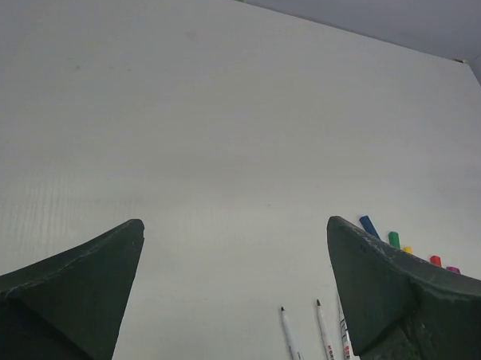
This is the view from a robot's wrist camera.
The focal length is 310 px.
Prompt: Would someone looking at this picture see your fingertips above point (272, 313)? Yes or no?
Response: Yes.

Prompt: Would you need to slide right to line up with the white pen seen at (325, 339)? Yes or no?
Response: Yes.

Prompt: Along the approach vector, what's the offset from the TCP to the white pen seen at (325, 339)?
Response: 6 mm.

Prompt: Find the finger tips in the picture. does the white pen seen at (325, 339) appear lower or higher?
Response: Lower.

